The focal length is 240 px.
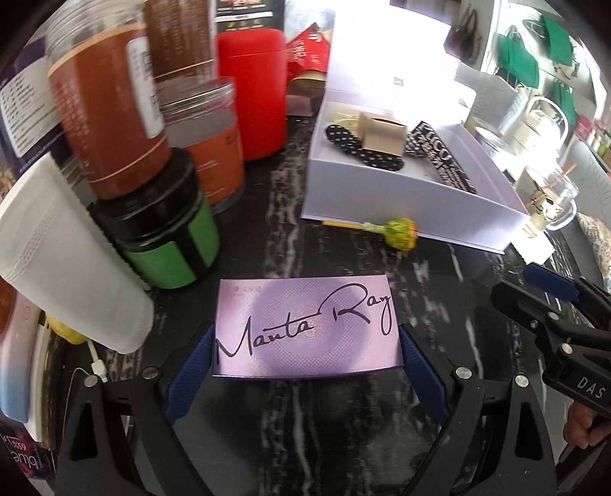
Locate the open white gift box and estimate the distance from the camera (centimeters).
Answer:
(401, 198), 16.5 centimeters

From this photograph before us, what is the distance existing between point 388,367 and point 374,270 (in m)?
0.089

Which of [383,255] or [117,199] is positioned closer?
[117,199]

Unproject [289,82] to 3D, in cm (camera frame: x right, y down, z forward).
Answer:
(-2.3, -27.5, 29.2)

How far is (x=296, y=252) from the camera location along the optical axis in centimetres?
17.8

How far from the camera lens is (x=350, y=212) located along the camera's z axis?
18.6cm

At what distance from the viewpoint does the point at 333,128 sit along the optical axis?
247mm

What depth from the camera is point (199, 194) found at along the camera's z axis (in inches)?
5.15

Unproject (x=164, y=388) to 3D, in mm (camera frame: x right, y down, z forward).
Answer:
(-48, 44, 61)

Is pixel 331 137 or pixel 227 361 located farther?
pixel 331 137

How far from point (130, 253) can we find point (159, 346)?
6.5cm

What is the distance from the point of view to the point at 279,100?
0.209m

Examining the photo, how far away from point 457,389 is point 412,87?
392 mm

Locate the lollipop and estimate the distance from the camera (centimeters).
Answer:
[397,229], 16.8 centimeters

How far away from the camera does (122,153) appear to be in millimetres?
82

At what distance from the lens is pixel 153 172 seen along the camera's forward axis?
0.104 m

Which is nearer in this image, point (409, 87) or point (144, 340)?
point (144, 340)

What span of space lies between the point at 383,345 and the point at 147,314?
0.150 meters

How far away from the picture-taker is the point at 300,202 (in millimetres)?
210
